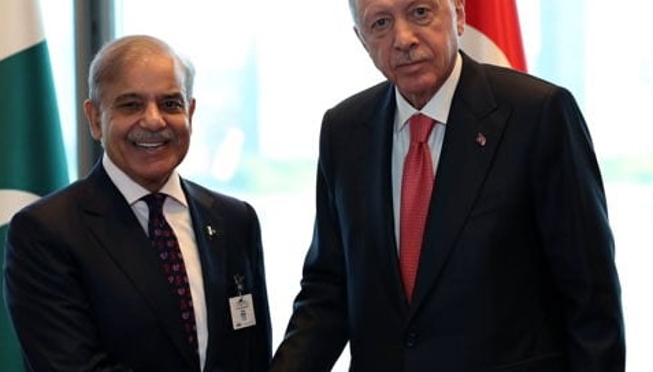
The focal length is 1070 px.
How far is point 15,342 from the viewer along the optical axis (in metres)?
3.78

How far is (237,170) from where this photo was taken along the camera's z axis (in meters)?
4.64

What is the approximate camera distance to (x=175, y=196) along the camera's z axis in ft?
8.23

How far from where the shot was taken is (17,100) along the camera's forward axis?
3.84 meters

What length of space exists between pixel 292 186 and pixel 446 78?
2281 mm

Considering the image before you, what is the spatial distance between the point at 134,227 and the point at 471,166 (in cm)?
77

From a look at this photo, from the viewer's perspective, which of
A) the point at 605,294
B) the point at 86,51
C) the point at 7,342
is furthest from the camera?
the point at 86,51

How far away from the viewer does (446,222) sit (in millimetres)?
2254

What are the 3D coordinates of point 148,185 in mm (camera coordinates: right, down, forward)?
(-414, -2, 2476)

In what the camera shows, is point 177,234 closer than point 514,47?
Yes

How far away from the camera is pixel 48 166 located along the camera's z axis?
387cm

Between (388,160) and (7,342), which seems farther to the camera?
(7,342)

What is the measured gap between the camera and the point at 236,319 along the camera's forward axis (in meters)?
2.45

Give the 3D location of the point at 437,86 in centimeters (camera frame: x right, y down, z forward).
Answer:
(25, -22, 239)

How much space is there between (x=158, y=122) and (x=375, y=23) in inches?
21.1

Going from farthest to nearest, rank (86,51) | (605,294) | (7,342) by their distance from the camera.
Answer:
(86,51), (7,342), (605,294)

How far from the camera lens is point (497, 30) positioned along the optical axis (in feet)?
12.9

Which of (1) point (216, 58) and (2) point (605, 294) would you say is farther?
(1) point (216, 58)

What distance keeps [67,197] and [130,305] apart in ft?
1.01

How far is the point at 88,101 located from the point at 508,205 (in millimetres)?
1023

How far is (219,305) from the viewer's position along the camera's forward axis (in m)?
2.41

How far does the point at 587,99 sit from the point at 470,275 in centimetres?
258

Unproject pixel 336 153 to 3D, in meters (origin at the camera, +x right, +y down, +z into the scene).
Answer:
(0.02, -0.08, 2.53)
